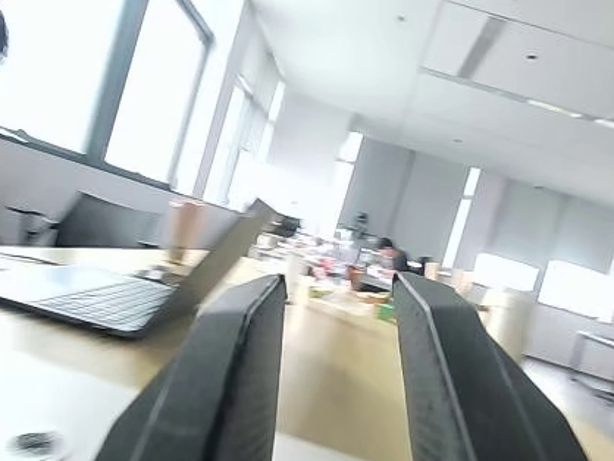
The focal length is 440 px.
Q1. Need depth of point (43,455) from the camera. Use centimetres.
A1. Looks like 26 centimetres.

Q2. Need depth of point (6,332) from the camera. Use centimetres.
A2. Looks like 43 centimetres.

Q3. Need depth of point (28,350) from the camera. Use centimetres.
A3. Looks like 41 centimetres.

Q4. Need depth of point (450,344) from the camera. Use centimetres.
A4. Looks like 6 centimetres.

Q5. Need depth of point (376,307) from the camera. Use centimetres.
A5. Looks like 142 centimetres.

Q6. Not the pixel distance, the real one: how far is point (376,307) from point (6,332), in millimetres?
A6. Straight line: 1120 millimetres.

